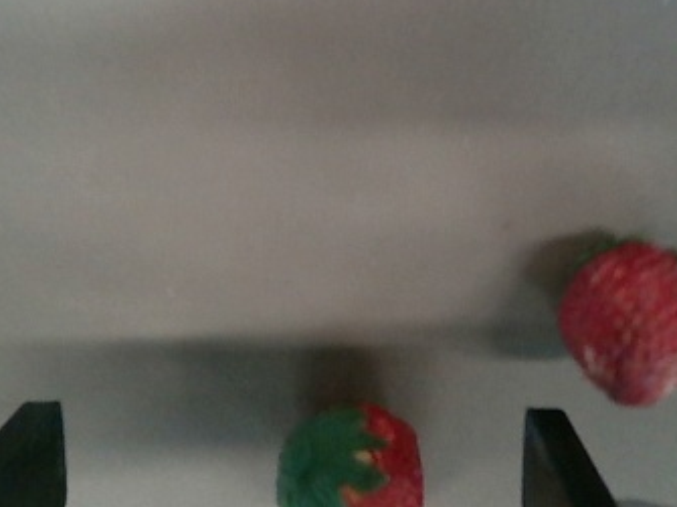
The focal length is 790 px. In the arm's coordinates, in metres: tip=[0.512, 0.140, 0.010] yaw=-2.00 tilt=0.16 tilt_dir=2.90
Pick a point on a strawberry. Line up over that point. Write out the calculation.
Strawberry: at (350, 483)
Going straight down, the gripper lands at: (302, 378)
Error right in the image ≈ 0.010 m
Error up in the image ≈ -0.010 m
Image right, in the arm's axes = (cos(yaw), sin(yaw)) = (cos(-2.00), sin(-2.00)) = (-0.416, -0.909)
Image up, in the arm's axes = (-sin(yaw), cos(yaw)) = (0.909, -0.416)
Move = error right × image right + error up × image up = 0.010 × (-0.416, -0.909) + (-0.010) × (0.909, -0.416) = (-0.013, -0.005) m
Target = tip + move = (0.512, 0.140) + (-0.013, -0.005) = (0.499, 0.135) m
Distance to move = √((-0.013)² + (-0.005)²) = 0.014 m
Lined up to begin with (within 0.02 m)? 0.014 < 0.02, so yes
